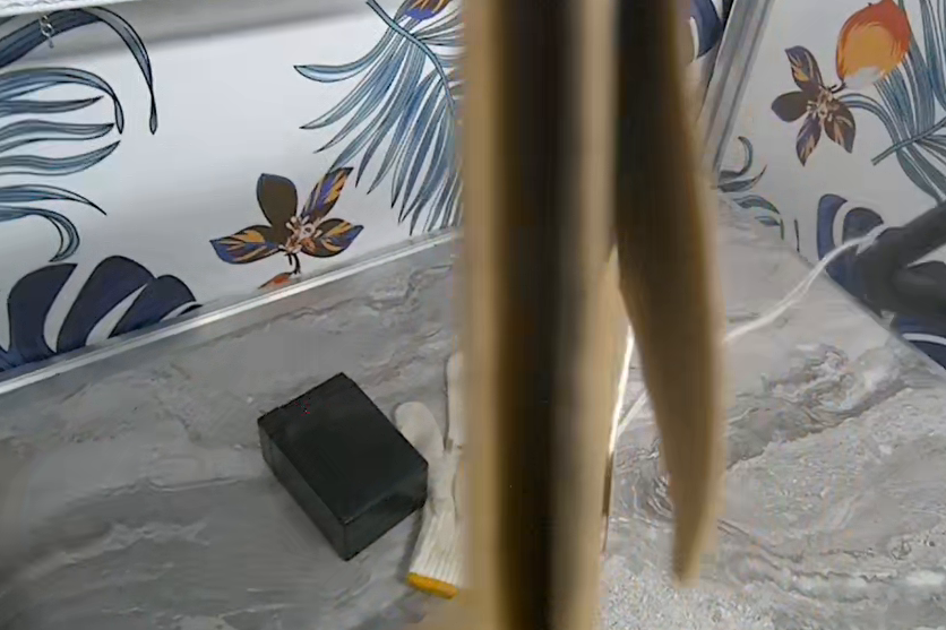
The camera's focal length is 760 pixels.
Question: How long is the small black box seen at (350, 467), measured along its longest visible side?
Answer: It's 10.9 cm long.

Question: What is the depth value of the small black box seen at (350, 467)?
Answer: Maybe 50.5 cm.

